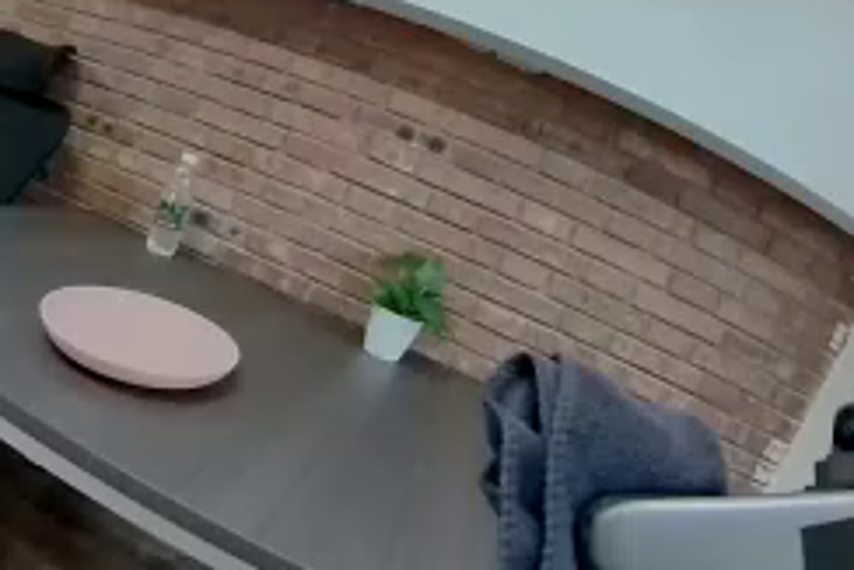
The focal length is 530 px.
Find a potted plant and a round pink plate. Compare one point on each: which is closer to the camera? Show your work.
Potted plant: pixel (407, 291), depth ≈ 101.0 cm
Round pink plate: pixel (127, 337), depth ≈ 66.1 cm
Compare the depths: 66.1 < 101.0
Answer: round pink plate
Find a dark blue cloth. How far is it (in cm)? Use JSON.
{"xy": [572, 435], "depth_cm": 14.6}
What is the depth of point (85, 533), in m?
1.239
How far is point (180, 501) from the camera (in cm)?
41.9
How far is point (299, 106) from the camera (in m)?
1.149
